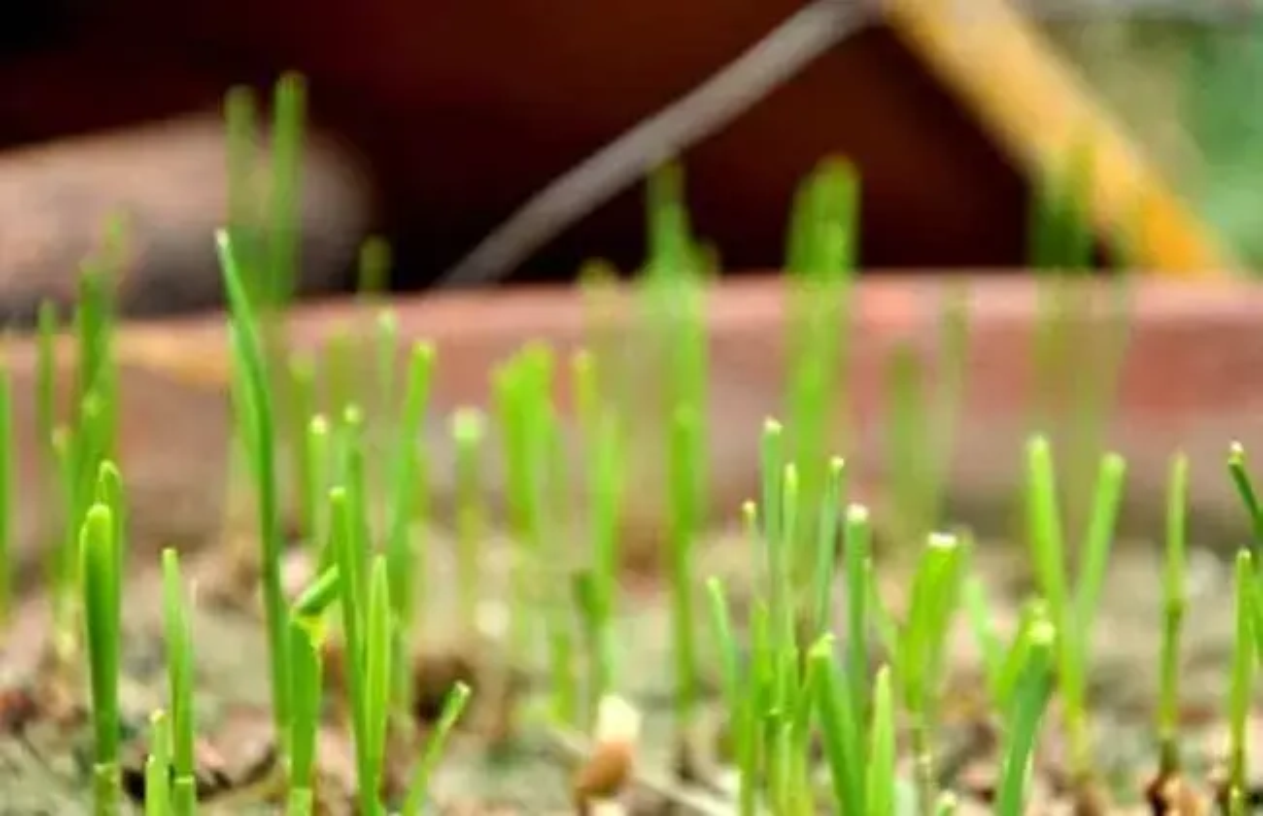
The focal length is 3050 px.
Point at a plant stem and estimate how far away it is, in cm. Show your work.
Location: (1170, 618)
Edge pixels: (1166, 774), (1178, 455)
Span in the image = sqrt((1178 - 1166)^2 + (774 - 455)^2) = 319 px
Physical span: about 4.8 cm
Depth = focal length * physical span / span in the image = 3050 * 4.8 / 319 = 45.9 cm
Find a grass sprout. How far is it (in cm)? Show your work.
Location: (1058, 581)
Edge pixels: (1042, 438), (1081, 780)
Span in the image = sqrt((1081 - 1042)^2 + (780 - 438)^2) = 344 px
Physical span: about 5.5 cm
Depth = focal length * physical span / span in the image = 3050 * 5.5 / 344 = 48.8 cm
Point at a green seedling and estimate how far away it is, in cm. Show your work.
Location: (259, 467)
Edge pixels: (228, 234), (282, 743)
Span in the image = sqrt((282 - 228)^2 + (743 - 234)^2) = 512 px
Physical span: about 7.4 cm
Depth = focal length * physical span / span in the image = 3050 * 7.4 / 512 = 44.1 cm
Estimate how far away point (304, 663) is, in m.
0.390
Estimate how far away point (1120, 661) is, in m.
0.617
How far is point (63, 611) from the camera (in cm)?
52.9
